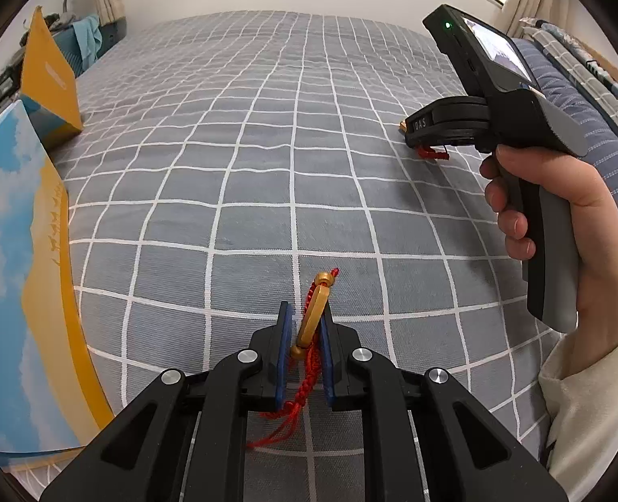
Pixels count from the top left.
The grey checked bedspread located at (244,168) has a depth from the camera of 18.7 centimeters.
From the viewpoint of this photo, the spot at pixel (212,348) is 11.6 centimeters away.
Along the camera's viewing axis, the spot at pixel (408,385) is 6.5 centimeters out.
The vector from the spot at pixel (363,202) to the spot at pixel (246,110) has a length of 18.0 centimeters.
